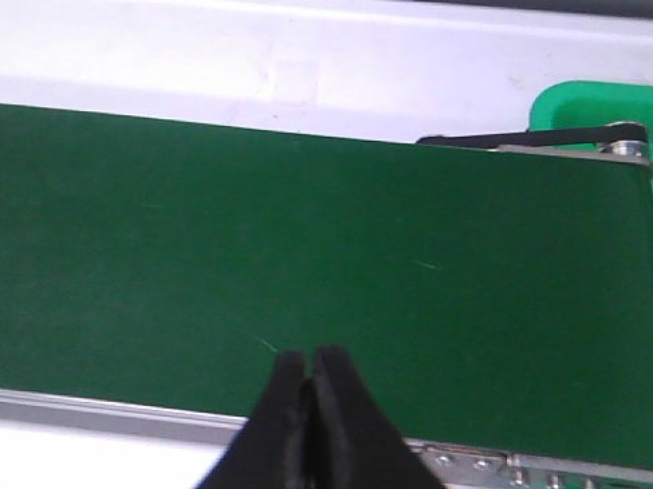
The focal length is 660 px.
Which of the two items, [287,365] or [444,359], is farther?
[444,359]

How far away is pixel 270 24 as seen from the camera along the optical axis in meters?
0.470

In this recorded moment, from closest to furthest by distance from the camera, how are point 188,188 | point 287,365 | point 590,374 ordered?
point 287,365, point 590,374, point 188,188

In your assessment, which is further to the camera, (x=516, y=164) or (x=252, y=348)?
(x=516, y=164)

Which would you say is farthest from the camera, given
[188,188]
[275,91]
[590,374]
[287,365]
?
[275,91]

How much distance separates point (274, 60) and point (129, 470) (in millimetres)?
276

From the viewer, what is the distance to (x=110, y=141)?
0.341m

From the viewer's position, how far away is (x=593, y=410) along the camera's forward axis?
0.285 m

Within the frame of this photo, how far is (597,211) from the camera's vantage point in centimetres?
32.8

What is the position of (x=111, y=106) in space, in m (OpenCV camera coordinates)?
(-0.141, -0.091, 0.428)

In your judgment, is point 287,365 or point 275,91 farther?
point 275,91

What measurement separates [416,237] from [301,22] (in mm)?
228

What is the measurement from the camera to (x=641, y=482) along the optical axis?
0.902 ft

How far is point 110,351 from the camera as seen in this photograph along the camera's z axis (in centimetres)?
29.2

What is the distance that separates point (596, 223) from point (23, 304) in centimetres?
27.2

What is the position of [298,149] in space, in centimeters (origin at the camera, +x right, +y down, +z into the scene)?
(-1.5, -4.9, 34.1)

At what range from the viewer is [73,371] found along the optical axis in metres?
0.287

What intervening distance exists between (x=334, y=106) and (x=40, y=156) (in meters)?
0.188

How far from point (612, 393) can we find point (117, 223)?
0.237 metres

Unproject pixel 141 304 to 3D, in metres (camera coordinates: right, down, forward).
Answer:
(-0.085, 0.028, 0.301)

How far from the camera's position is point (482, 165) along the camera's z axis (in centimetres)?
33.8

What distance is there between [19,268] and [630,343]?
0.918 ft

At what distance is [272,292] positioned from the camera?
305mm
